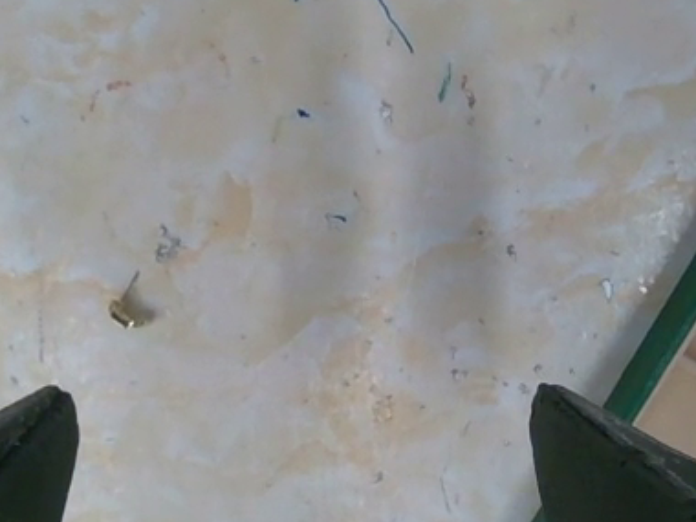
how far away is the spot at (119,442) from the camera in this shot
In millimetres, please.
269 mm
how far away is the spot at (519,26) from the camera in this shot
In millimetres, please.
236 mm
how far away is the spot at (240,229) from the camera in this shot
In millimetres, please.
255 mm
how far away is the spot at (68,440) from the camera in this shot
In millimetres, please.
141 mm
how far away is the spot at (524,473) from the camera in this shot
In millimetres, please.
248 mm
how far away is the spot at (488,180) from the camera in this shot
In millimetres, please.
242 mm
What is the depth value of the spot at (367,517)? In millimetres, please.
258 mm
